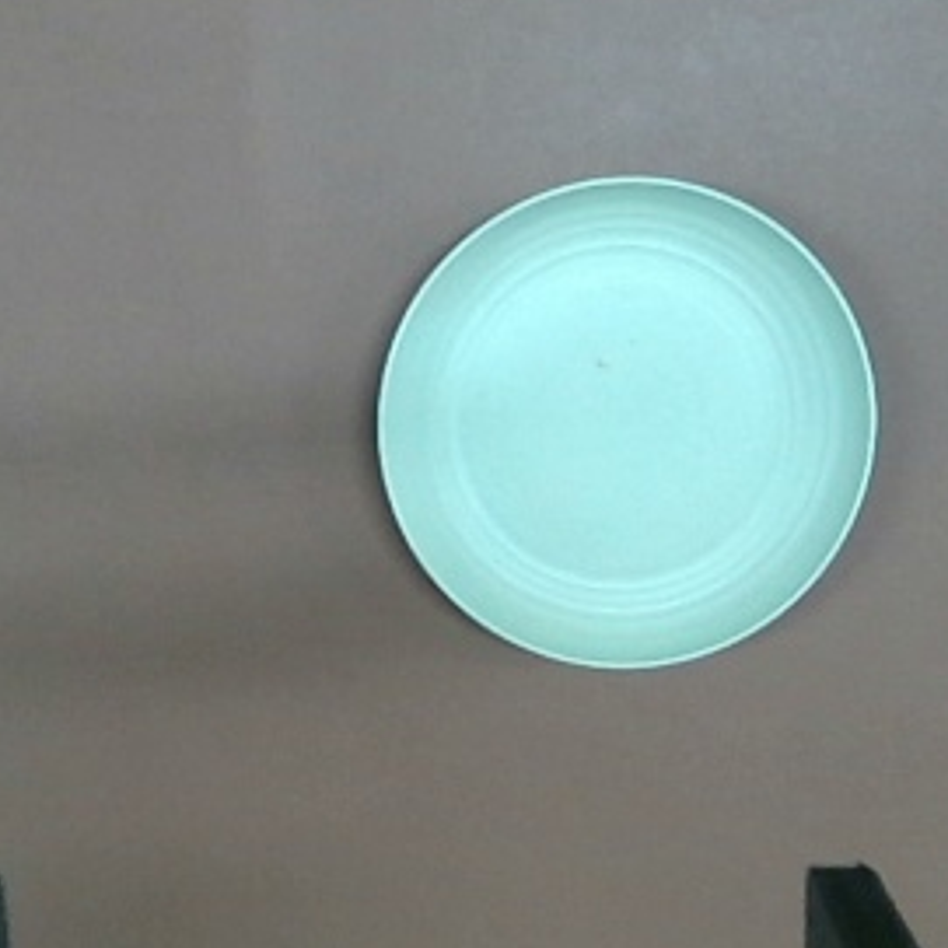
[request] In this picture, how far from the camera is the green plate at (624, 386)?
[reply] Somewhere near 62.3cm.
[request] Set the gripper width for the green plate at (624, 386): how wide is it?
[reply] Roughly 22.2cm.
